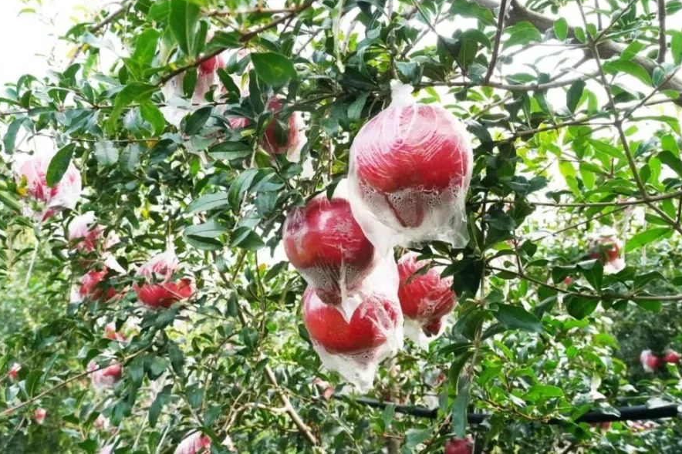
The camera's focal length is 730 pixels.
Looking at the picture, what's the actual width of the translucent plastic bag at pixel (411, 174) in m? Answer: 0.103 m.
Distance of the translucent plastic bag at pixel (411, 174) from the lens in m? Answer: 0.609 m.
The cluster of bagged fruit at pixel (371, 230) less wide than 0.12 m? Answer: No.
